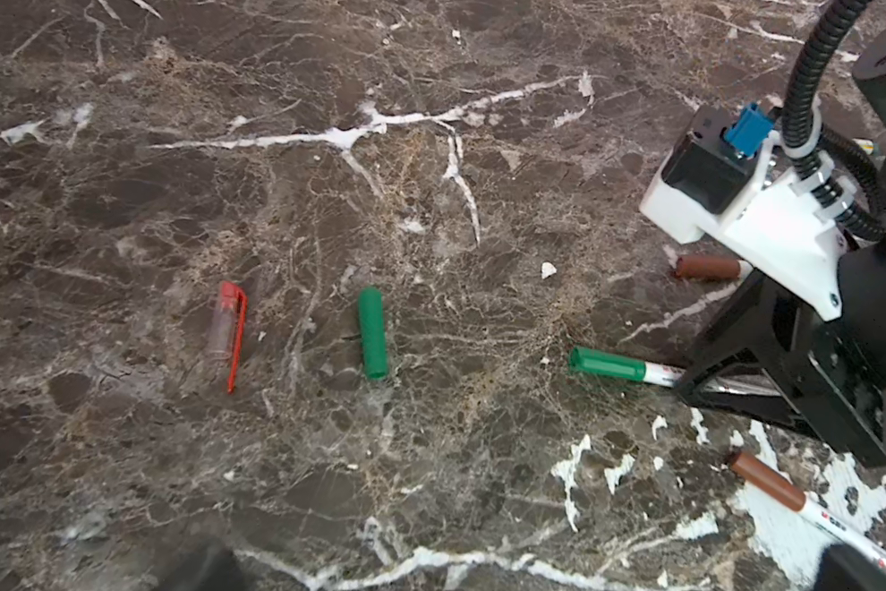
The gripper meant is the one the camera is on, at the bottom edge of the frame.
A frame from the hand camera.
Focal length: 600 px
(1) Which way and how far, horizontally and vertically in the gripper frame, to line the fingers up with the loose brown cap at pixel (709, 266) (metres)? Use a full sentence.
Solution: In the gripper's frame, pointing the fingers straight at the loose brown cap at pixel (709, 266) calls for a shift of 0.121m right and 0.097m down.
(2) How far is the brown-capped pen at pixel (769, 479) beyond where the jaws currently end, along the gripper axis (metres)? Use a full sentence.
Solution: In the pointing direction, the distance still to close between the jaws and the brown-capped pen at pixel (769, 479) is 0.170m.
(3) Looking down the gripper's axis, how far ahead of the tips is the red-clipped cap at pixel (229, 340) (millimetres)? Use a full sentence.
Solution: Moving straight along its axis, the tool tip reaches the level of the red-clipped cap at pixel (229, 340) after 179mm.
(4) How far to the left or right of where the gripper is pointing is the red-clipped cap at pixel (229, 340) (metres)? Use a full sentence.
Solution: To line the gripper up with the red-clipped cap at pixel (229, 340), it needs to move 0.138m left.
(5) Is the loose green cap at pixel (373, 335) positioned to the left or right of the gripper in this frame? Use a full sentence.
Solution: To center on the loose green cap at pixel (373, 335), the arm must translate left.
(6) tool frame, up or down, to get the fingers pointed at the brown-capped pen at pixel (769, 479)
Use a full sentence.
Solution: For pointing at the brown-capped pen at pixel (769, 479), the required vertical shift in the tool frame is down.
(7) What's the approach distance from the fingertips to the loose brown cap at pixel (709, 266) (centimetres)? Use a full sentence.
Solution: Along where the gripper points, the separation between its tips and the loose brown cap at pixel (709, 266) is 26.3cm.
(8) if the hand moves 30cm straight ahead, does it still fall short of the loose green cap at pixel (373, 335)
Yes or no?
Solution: No.
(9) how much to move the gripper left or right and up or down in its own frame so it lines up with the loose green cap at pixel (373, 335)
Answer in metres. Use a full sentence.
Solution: In the tool frame, pointing the fingers straight at the loose green cap at pixel (373, 335) calls for a shift of 0.071m left and 0.090m down.
